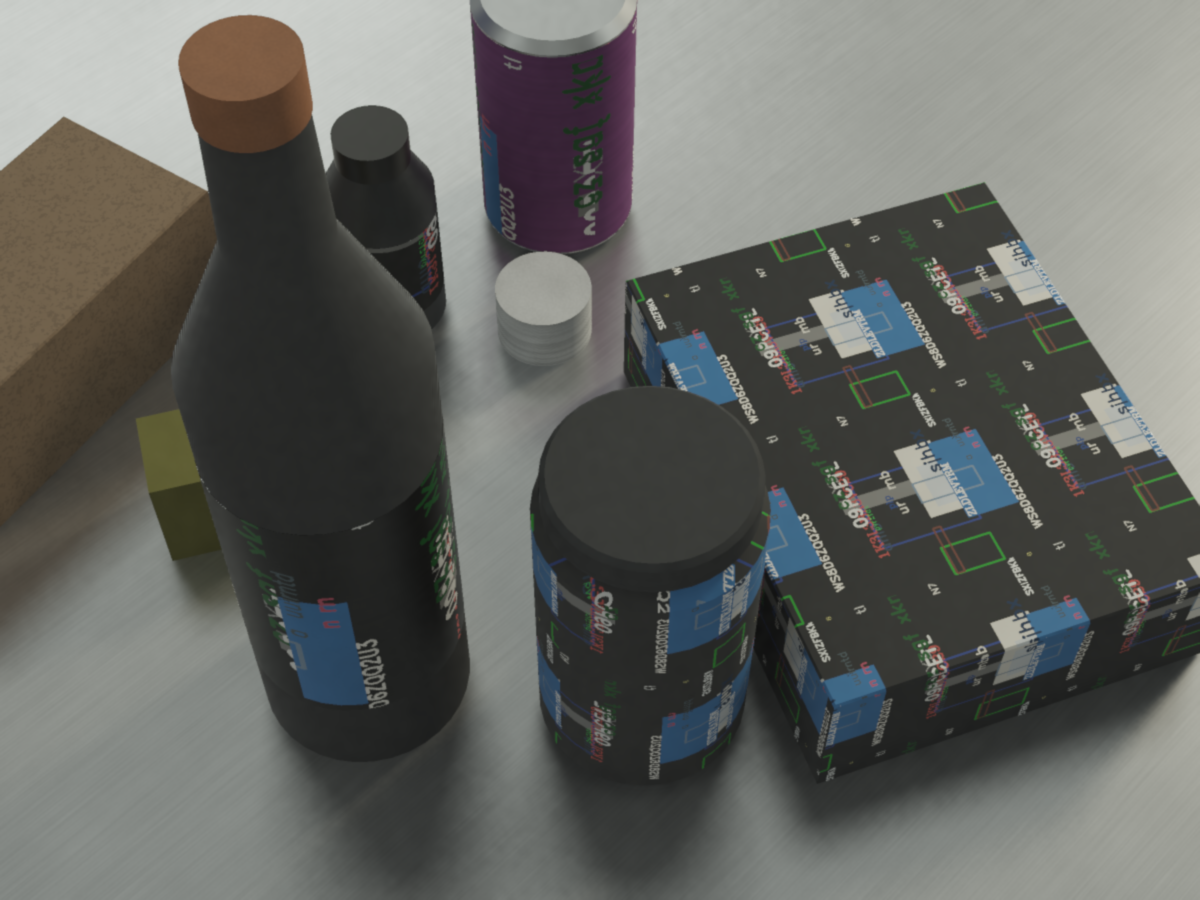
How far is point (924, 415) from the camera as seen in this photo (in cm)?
67.9

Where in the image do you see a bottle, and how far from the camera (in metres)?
(389,201), 0.713 metres

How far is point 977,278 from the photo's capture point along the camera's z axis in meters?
0.718

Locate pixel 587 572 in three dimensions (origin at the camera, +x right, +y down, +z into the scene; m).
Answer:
(-0.004, 0.037, 0.552)

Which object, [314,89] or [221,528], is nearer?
[221,528]

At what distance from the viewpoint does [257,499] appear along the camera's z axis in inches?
20.81

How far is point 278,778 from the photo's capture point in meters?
0.658

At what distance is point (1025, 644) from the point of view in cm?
62.4

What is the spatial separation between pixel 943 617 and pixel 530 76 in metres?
0.263

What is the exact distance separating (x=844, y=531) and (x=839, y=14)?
34.4 centimetres

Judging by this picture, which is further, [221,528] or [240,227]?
[221,528]

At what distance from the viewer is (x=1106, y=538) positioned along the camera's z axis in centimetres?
64.8

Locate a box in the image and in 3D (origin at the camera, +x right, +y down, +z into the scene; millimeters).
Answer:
(928, 476), at (118, 10, 663)

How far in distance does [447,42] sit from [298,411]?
0.423 metres

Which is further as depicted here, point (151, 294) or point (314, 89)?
point (314, 89)

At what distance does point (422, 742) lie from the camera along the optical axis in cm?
66.5

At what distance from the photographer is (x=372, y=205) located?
0.712 m

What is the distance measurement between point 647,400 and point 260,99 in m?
0.184

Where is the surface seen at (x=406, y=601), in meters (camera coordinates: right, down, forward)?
(-0.062, 0.048, 0.588)
